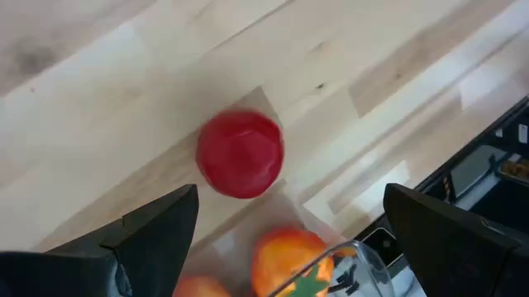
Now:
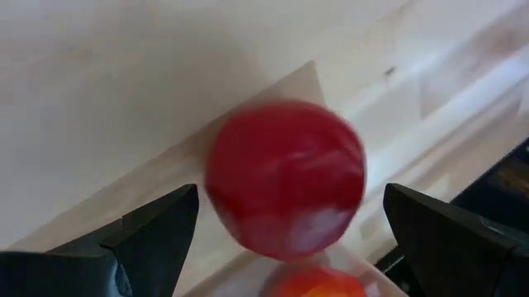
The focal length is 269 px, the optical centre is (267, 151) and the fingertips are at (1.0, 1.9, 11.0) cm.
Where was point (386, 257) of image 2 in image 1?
[362, 233]
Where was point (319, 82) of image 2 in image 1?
[267, 97]
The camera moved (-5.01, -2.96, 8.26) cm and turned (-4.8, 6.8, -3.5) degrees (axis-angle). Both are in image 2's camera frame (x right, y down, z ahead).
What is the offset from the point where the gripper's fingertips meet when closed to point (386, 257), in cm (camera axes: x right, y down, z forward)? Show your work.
Same point in image 1: (362, 233)
Lens distortion: small
Corrected for the turn = (362, 233) rotated by (4.8, -6.8, 3.5) degrees = (322, 211)
Parallax in x = 322 - 386 = -64 px
Pixels from centre = 322 - 267 = 55 px
Depth = (focal length · move right - pixels from centre · move ahead) / parallax = (269 · (-5.01) - 55 · 8.26) / (-64) = (-1347.69 - 454.3) / (-64) = -1801.99 / (-64) = 28.2 cm
Right of the camera ≈ 12.6 cm
Down from the camera ≈ 11.3 cm
From the fingertips = (right, down, depth) - fingertips = (12.6, 11.3, 28.2) - (1.0, 1.9, 11.0) = (11.6, 9.4, 17.2) cm
Between the fingers? no
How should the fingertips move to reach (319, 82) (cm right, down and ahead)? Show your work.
Same point in image 1: (267, 97)
Lens distortion: small
Corrected for the turn = (267, 97) rotated by (4.8, -6.8, 3.5) degrees = (239, 72)
Parallax in x = 239 - 319 = -80 px
Pixels from centre = 239 - 267 = -28 px
Depth = (focal length · move right - pixels from centre · move ahead) / parallax = (269 · (-5.01) - (-28) · 8.26) / (-80) = (-1347.69 - (-231.28)) / (-80) = -1116.41 / (-80) = 14.0 cm
Right of the camera = (x - centre x) · depth / focal length = (319 - 267) · 14.0 / 269 = 2.7 cm
Down from the camera = (y - centre y) · depth / focal length = (82 - 151) · 14.0 / 269 = -3.6 cm
From the fingertips = (right, down, depth) - fingertips = (2.7, -3.6, 14.0) - (1.0, 1.9, 11.0) = (1.7, -5.5, 3.0) cm
Between the fingers? no
